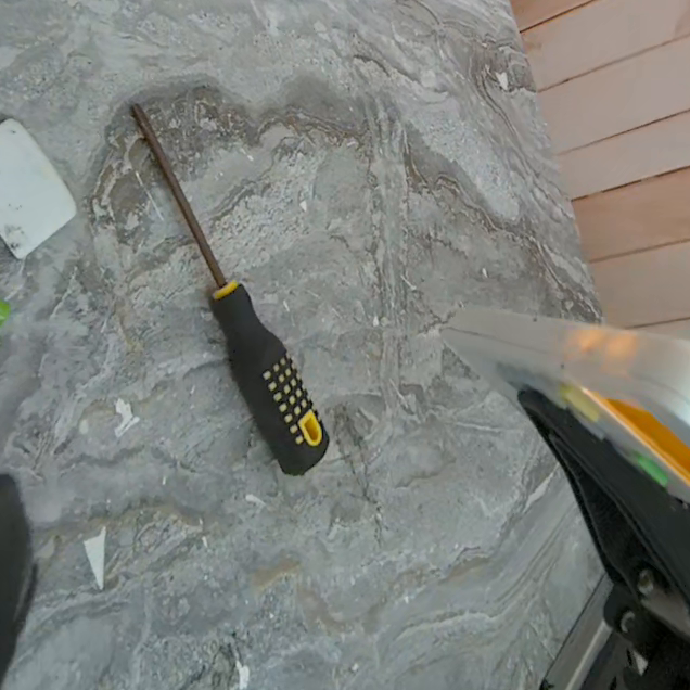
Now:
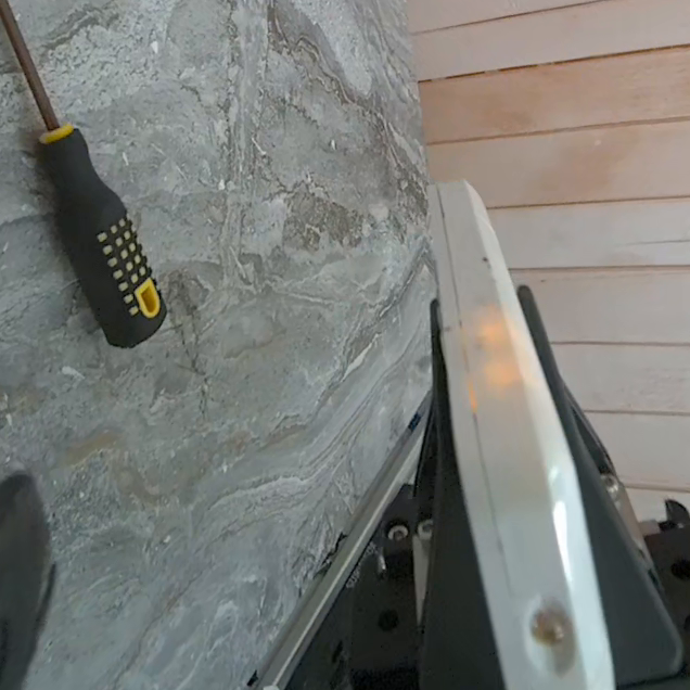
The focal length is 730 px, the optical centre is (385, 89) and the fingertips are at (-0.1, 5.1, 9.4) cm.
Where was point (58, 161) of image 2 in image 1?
[227, 313]
